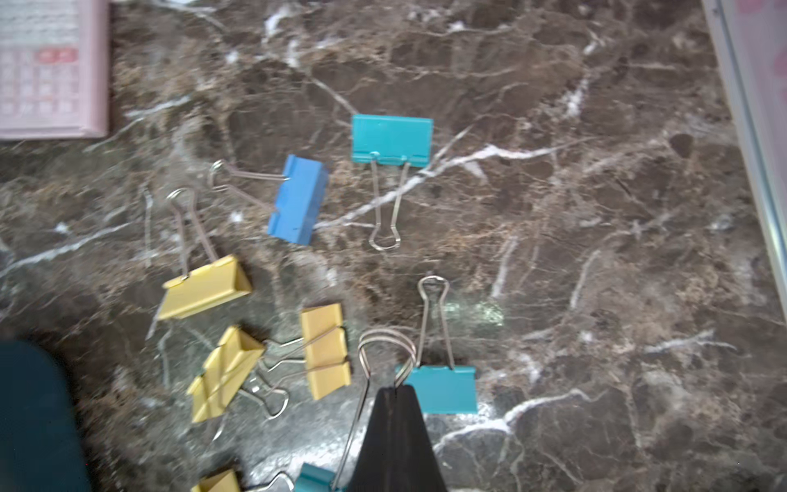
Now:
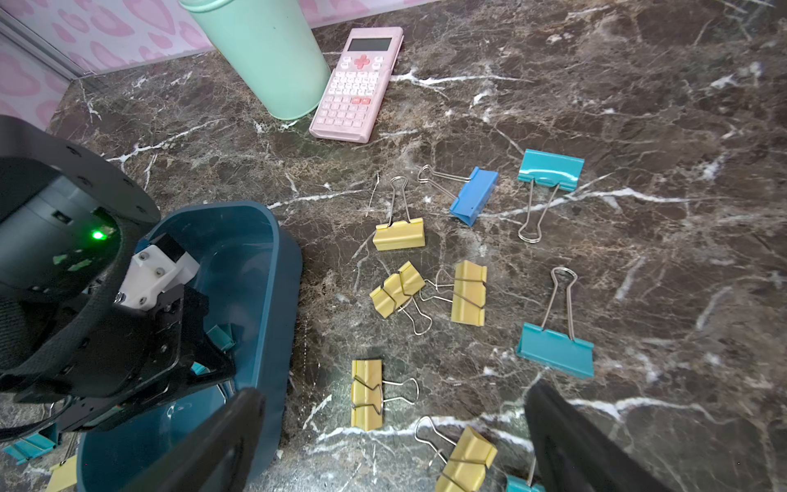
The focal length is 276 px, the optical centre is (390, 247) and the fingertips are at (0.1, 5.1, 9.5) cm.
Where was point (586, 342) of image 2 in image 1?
[467, 366]
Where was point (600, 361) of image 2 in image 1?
[485, 375]
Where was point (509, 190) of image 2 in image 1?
[348, 178]
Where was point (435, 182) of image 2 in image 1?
[240, 187]
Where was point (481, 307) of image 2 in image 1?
[342, 362]
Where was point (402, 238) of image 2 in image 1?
[205, 301]
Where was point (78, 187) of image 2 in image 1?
out of view
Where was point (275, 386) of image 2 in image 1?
out of view
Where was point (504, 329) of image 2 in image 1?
[377, 374]
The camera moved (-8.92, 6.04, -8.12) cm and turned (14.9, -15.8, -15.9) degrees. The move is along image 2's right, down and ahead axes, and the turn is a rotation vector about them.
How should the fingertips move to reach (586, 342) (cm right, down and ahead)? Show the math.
In image 1: (467, 366)
Lens distortion: small
Without the rotation = (467, 366) rotated by (-14.9, 15.8, 15.9) degrees = (521, 523)
Shift in y = 523 − 342 = 181 px
Pixels from centre = 523 − 247 = 276 px
Depth = (focal length × move down − pixels from centre × move ahead) ÷ shift = (276 × 6.04 − 276 × (-8.12)) ÷ 181 = (1667.04 − (-2241.12)) ÷ 181 = 3908.16 ÷ 181 = 21.6 cm
Right of the camera ≈ 15.4 cm
Down from the camera ≈ 7.0 cm
Offset = (right, down, depth) − fingertips = (15.4, 7.0, 21.6) − (0.1, 5.1, 9.5) = (15.3, 1.9, 12.1) cm
Would the fingertips close on that exact spot? no
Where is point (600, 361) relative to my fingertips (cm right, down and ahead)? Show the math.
In image 1: (485, 375)
Lens distortion: small
Without the rotation = (485, 375) rotated by (-14.9, 15.8, 15.9) degrees = (545, 550)
Shift in y = 550 − 361 = 189 px
Pixels from centre = 550 − 247 = 303 px
Depth = (focal length × move down − pixels from centre × move ahead) ÷ shift = (276 × 6.04 − 303 × (-8.12)) ÷ 189 = (1667.04 − (-2460.36)) ÷ 189 = 4127.4 ÷ 189 = 21.8 cm
Right of the camera ≈ 16.6 cm
Down from the camera ≈ 8.5 cm
Offset = (right, down, depth) − fingertips = (16.6, 8.5, 21.8) − (0.1, 5.1, 9.5) = (16.5, 3.4, 12.3) cm
Would the fingertips close on that exact spot? no
